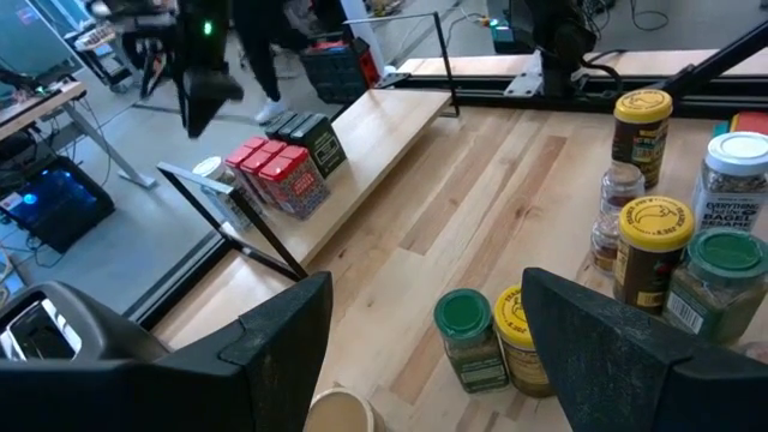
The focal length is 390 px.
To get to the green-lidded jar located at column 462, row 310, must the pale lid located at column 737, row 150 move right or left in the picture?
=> left
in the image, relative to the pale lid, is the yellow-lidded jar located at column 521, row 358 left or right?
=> left
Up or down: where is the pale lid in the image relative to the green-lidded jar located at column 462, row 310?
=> up
